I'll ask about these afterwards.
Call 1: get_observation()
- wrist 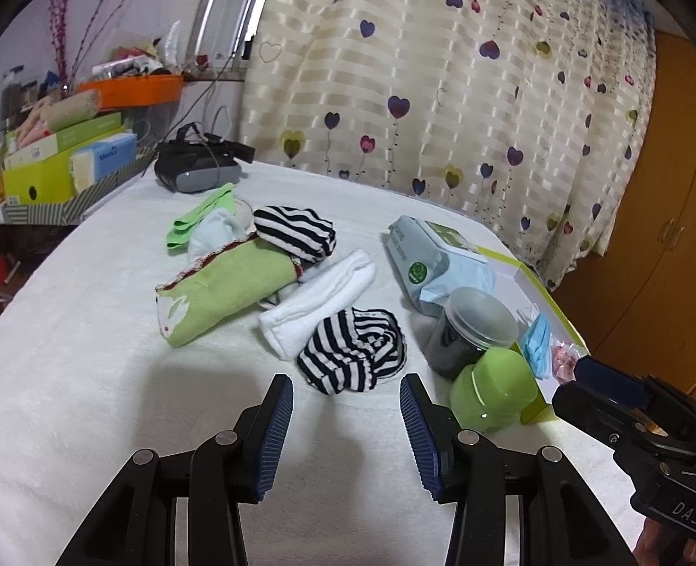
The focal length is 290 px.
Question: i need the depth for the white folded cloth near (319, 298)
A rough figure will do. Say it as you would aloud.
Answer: Twenty centimetres

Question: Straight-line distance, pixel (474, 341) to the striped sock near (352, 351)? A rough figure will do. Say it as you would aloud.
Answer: Nine centimetres

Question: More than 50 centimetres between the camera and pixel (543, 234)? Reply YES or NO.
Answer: YES

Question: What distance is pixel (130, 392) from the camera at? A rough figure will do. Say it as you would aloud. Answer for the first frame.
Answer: Fourteen centimetres

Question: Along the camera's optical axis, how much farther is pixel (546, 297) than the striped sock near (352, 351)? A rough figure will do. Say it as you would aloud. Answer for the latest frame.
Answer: Seventeen centimetres

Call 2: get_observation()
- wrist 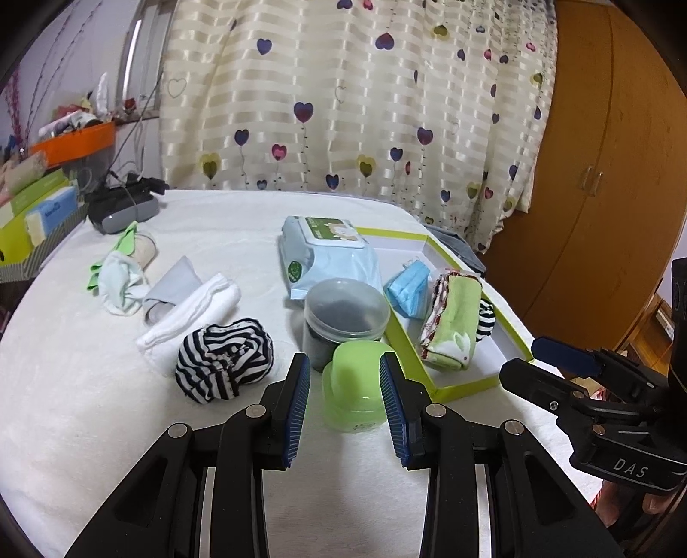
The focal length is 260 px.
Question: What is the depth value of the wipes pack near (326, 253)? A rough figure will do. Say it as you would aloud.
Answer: Twenty-five centimetres

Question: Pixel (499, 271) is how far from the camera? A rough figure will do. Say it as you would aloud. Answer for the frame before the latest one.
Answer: Forty-four centimetres

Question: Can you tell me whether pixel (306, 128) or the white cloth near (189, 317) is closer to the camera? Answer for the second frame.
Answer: The white cloth near (189, 317)

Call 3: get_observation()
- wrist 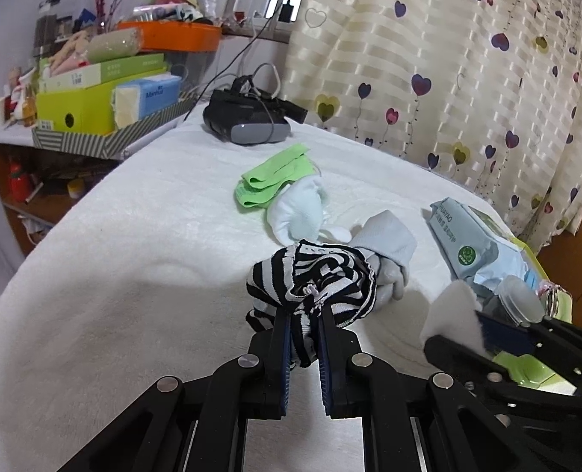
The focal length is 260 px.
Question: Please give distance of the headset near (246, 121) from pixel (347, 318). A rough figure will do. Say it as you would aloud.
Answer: Thirty-four centimetres

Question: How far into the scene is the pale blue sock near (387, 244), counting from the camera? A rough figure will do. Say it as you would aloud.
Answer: Twenty-one centimetres

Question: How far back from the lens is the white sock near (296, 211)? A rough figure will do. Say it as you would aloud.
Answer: Twenty-two centimetres

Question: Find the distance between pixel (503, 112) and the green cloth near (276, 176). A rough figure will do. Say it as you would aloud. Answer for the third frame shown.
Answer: Eighty centimetres

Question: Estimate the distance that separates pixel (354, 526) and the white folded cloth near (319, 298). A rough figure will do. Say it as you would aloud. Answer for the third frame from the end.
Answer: Fifteen centimetres

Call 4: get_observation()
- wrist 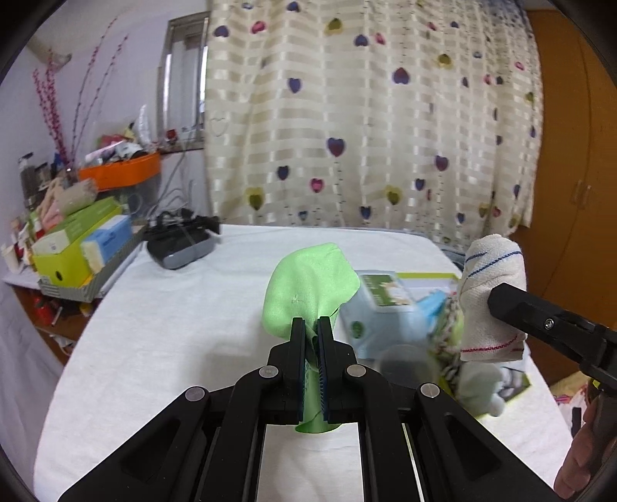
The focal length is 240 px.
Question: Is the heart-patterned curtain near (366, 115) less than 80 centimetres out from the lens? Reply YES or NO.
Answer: YES

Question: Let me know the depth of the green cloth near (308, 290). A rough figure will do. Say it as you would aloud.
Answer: Fourteen centimetres

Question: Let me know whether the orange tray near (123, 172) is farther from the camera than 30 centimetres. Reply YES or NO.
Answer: YES

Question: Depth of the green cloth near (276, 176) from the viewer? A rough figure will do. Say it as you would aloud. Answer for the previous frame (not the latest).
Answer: Twenty-six centimetres

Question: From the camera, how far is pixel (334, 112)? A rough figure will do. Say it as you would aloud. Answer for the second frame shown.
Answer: Fifty-nine centimetres

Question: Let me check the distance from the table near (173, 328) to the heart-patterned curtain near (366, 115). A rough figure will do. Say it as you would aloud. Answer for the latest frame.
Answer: Sixty-nine centimetres

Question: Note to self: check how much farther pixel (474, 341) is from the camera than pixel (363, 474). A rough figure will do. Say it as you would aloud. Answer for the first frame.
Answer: Five centimetres

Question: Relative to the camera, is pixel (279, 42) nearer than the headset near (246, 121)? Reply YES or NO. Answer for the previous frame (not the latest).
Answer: NO

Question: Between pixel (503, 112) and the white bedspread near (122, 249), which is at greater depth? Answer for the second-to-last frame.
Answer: Pixel (503, 112)

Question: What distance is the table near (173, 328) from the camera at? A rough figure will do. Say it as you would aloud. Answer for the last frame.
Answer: Thirty centimetres

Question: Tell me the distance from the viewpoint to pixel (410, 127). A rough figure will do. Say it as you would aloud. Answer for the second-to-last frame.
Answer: Sixty-nine centimetres

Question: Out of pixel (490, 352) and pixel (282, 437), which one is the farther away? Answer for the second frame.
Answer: Pixel (490, 352)

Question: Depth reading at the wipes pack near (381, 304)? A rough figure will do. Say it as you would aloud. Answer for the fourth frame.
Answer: Twenty-seven centimetres

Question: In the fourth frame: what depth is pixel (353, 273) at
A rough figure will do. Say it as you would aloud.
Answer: Fifteen centimetres

